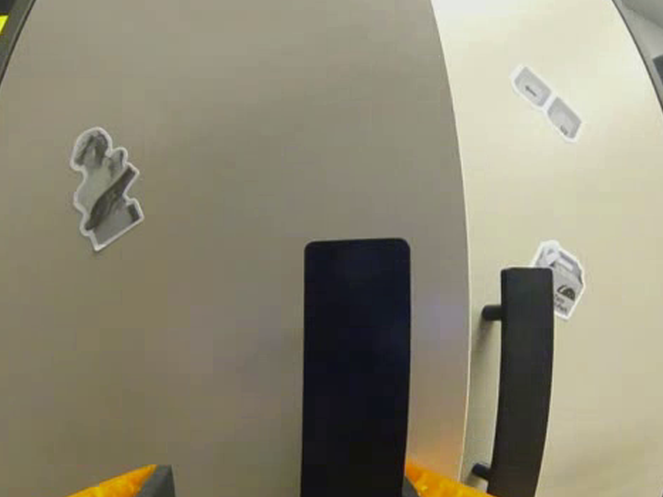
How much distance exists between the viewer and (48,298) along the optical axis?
0.174m

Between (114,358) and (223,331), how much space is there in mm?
52

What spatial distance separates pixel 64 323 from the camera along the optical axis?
17.1cm

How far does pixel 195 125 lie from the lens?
17.2cm

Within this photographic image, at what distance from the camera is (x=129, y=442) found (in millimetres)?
158

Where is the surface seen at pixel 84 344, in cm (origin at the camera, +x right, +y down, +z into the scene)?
(-10.4, 4.6, 16.8)

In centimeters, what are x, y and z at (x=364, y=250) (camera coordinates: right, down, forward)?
(0.9, 0.1, 12.1)

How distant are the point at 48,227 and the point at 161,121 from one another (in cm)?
7.7

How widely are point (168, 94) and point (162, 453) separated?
0.565ft

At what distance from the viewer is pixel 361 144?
0.157 m

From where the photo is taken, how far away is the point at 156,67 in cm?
18.1

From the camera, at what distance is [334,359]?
11.6 cm

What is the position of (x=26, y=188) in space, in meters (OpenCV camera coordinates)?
(-0.149, -0.035, 0.186)

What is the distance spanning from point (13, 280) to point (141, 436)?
0.348ft

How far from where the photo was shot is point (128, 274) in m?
0.169

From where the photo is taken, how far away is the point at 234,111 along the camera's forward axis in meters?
0.170

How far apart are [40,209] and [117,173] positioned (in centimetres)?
4.9

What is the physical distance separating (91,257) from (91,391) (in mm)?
66
